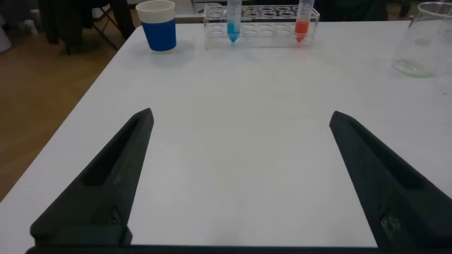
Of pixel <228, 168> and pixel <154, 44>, pixel <228, 168> is lower.
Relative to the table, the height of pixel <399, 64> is 1.8 cm.
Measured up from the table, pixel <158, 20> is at 7.3 cm.
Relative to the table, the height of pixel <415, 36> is 7.1 cm.
